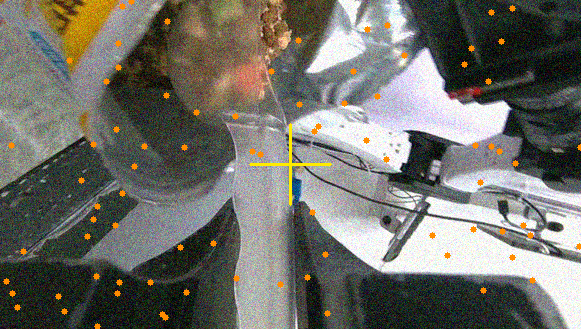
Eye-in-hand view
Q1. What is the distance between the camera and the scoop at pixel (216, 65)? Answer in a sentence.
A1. As far as I can tell, the scoop at pixel (216, 65) is 132 millimeters from the camera.

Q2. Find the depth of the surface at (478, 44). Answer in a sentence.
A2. The surface at (478, 44) appears at a camera distance of 206 millimeters.

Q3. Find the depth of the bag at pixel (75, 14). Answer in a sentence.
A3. The image puts the bag at pixel (75, 14) at a depth of 122 millimeters.

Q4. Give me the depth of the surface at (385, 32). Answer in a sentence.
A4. The camera's distance to the surface at (385, 32) comes out to 218 millimeters.

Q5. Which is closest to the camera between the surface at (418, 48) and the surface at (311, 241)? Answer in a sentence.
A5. Between the surface at (311, 241) and the surface at (418, 48), the nearer to the camera turns out to be the surface at (311, 241).

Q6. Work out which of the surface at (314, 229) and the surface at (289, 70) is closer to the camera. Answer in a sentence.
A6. Of the surface at (314, 229) and the surface at (289, 70), the shallower in depth is the surface at (314, 229).

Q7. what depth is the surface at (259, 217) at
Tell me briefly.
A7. The depth at the surface at (259, 217) is 121 millimeters.

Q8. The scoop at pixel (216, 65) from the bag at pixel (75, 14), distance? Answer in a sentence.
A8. As the crow flies, the scoop at pixel (216, 65) to the bag at pixel (75, 14) is 54 millimeters.

